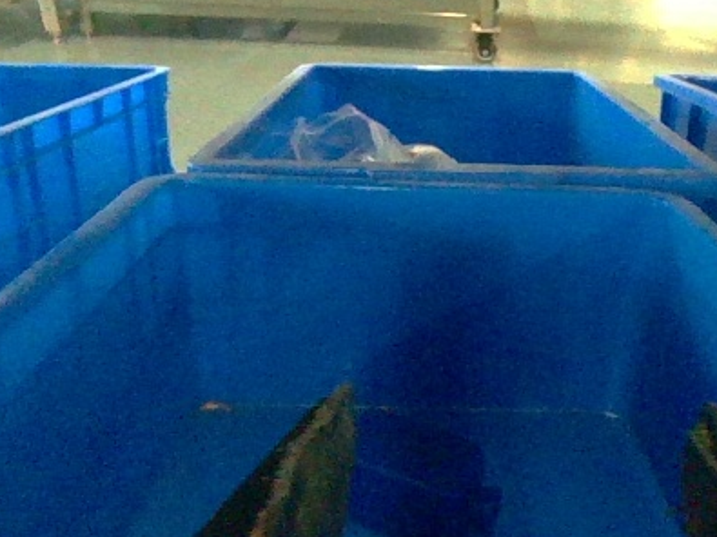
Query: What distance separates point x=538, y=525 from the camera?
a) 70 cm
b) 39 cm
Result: b
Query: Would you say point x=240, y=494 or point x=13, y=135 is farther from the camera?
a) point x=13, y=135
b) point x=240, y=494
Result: a
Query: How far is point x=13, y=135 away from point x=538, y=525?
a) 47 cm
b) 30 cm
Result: a
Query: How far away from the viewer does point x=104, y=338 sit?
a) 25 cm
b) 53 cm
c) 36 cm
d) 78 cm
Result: c
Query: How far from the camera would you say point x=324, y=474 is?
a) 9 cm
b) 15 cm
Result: a
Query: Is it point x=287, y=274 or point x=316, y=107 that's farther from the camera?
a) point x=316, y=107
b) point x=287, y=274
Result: a
